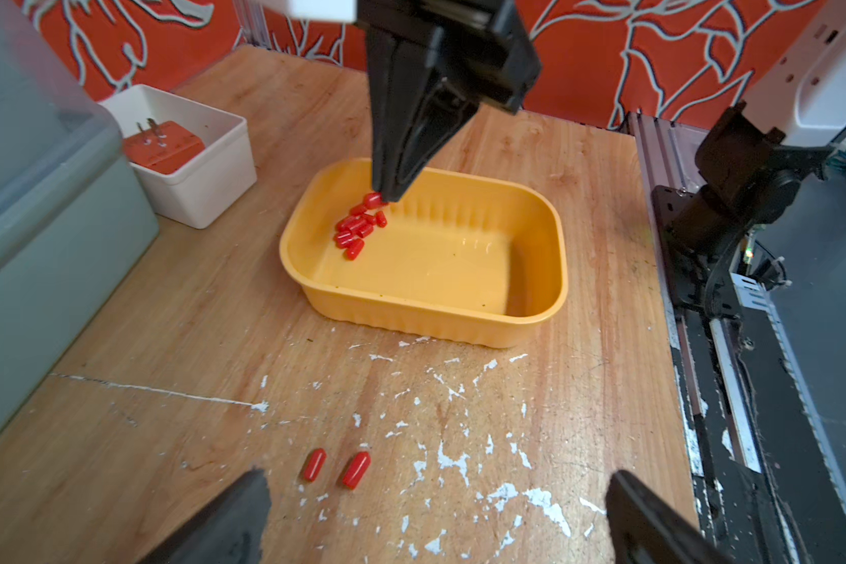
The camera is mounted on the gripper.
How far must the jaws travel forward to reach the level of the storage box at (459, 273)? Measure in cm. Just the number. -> 27.2
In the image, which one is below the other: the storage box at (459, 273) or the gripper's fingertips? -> the gripper's fingertips
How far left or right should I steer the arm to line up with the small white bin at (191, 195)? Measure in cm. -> left 23.4
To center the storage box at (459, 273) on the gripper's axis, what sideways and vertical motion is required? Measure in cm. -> right 2.8; down 6.1
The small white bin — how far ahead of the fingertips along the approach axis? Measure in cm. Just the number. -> 27.3
